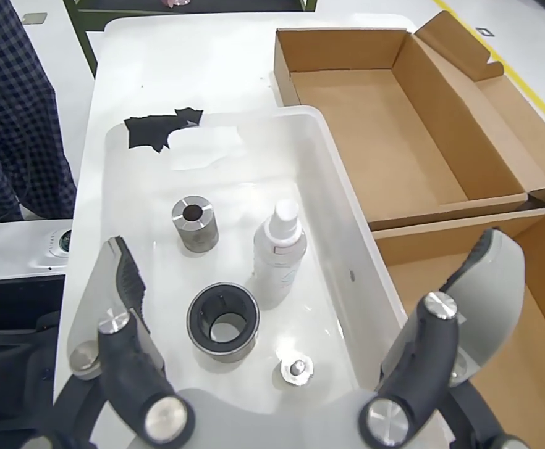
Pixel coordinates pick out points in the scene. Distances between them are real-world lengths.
Between the spot at (232, 332) and the spot at (266, 222), how far is it? Round it.
Answer: 13 cm
What is the Euclidean distance between the spot at (28, 126) and the spot at (285, 381)? Round it.
Answer: 80 cm
Tell me which of the spot at (266, 222) and the spot at (232, 332) sits nearer to the lens.
Answer: the spot at (266, 222)
Quick one: depth of the spot at (285, 381)? Round it.
Answer: 26 cm
Find the depth of the spot at (241, 289). Round it.
Answer: 22 cm
What is the depth value of the spot at (172, 356)? Round it.
Answer: 26 cm
Please compute the straight-line distance between the spot at (241, 289) and the spot at (172, 356). Round it.
Answer: 10 cm
